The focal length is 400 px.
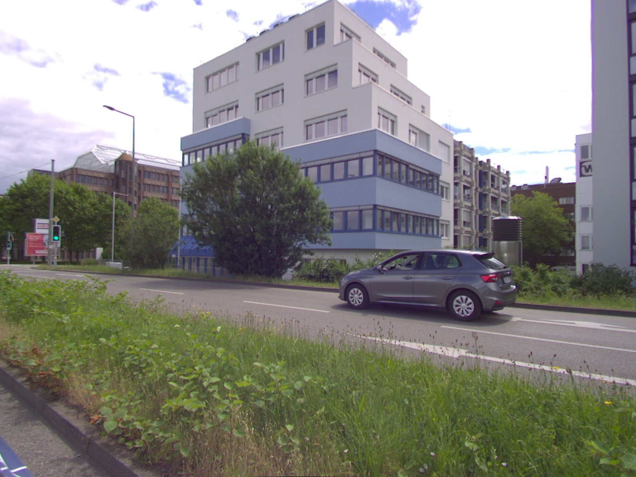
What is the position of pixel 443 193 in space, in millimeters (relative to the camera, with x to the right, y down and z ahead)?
(12229, -4251, 39312)

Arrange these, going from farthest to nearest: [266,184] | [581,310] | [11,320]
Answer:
[266,184] > [581,310] > [11,320]

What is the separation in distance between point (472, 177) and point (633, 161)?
119ft

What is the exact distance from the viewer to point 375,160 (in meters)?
27.3

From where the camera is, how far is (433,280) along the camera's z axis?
8.48 metres

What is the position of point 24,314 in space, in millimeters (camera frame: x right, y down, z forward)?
(-4805, 1209, 6303)

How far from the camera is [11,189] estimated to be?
6304cm

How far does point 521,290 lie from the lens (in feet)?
24.4

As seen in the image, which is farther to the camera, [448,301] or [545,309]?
[448,301]

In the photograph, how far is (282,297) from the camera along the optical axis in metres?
12.1

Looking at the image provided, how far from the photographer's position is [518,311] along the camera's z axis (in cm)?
747

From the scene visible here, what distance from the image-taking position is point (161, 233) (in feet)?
75.6

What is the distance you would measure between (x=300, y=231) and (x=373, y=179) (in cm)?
1169

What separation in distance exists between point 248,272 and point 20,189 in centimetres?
6580

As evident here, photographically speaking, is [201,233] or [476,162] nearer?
[201,233]

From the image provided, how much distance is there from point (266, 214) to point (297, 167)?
2382mm

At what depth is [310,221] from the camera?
57.2ft

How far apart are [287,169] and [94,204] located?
184ft

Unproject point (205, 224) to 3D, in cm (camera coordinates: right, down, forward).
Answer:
(-519, -63, 1811)

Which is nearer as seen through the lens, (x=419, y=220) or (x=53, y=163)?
(x=419, y=220)

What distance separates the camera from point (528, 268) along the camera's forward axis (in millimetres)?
7526

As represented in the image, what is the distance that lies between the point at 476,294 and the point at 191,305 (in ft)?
23.1

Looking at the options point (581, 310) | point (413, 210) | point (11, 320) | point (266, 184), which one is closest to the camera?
point (11, 320)
